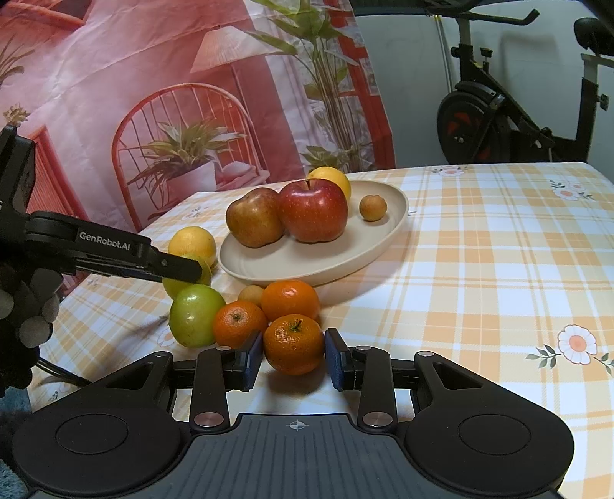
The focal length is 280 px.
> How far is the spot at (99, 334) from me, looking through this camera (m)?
0.287m.
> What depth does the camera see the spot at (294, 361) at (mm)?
Close to 129mm.
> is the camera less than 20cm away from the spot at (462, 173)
No.
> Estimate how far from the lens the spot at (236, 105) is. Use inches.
Approximately 28.0in.
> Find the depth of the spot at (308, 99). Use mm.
I'd estimate 790mm.
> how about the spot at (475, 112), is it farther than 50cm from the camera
Yes.
